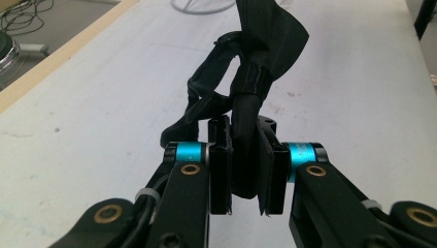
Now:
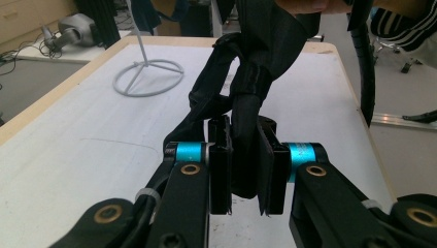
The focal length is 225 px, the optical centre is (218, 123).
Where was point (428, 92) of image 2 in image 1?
out of view
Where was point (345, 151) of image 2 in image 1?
[400, 67]
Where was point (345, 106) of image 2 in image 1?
[405, 32]
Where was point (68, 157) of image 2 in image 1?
[143, 56]
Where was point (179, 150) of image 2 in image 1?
on the gripper
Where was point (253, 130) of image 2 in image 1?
on the gripper
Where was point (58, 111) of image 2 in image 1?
[125, 21]
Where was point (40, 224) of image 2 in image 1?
[132, 99]
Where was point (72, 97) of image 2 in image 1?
[136, 11]
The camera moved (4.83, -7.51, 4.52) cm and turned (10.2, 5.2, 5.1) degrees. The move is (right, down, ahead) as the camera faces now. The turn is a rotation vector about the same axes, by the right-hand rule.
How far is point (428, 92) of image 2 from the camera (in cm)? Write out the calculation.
In image 1: out of view, so can't triangulate
Depth by eye ≈ 126.5 cm
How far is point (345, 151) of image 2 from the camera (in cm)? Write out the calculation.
In image 1: (400, 67)
Lens distortion: small
Corrected for the turn = (400, 67) rotated by (-10.2, -5.2, -5.1) degrees = (360, 97)
Shift in y = 97 − 151 = -54 px
Pixels from centre = 97 − 123 = -26 px
Depth = (focal length × move down − pixels from centre × move ahead) / shift = (225 × (-7.51) − (-26) × 4.52) / (-54) = (-1689.75 − (-117.52)) / (-54) = -1572.23 / (-54) = 29.1 cm
